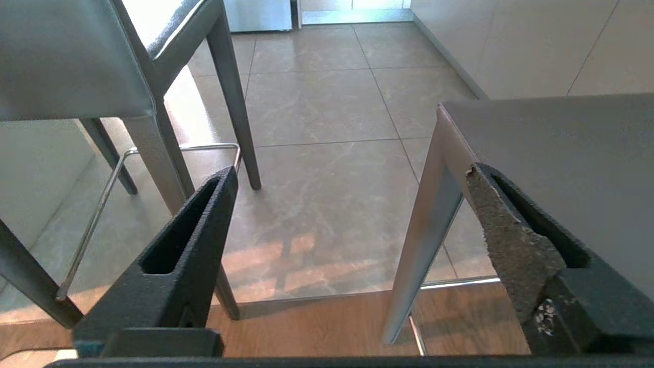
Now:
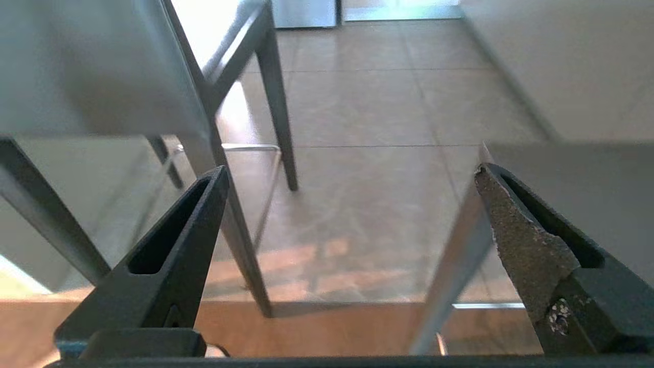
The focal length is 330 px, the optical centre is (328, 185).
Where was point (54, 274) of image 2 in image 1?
out of view
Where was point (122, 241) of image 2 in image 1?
[68, 254]
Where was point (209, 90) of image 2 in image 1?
[152, 62]
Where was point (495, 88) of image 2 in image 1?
[449, 84]
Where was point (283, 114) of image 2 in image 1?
[241, 108]
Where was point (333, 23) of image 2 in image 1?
[290, 26]
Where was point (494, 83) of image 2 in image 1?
[448, 79]
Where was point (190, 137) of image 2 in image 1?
[133, 116]
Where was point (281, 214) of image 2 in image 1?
[245, 214]
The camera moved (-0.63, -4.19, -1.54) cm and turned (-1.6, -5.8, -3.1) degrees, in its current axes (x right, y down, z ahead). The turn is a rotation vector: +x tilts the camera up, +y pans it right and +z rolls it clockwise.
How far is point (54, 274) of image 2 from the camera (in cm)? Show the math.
Same point in image 1: out of view, so can't triangulate
Depth by eye ≈ 83.1 cm
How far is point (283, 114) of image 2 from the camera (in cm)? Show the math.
Same point in image 1: (241, 108)
Lens distortion: small
With the camera's turn undone = (241, 108) rotated by (1.6, 5.8, 3.1) degrees = (280, 96)
Parallax in y = 96 - 114 = -18 px
Pixels from centre = 96 - 185 = -89 px
Depth = (focal length * move down - pixels from centre * move ahead) / parallax = (330 * (-4.19) - (-89) * (-1.54)) / (-18) = (-1382.7 - 137.06) / (-18) = -1519.76 / (-18) = 84.4 cm
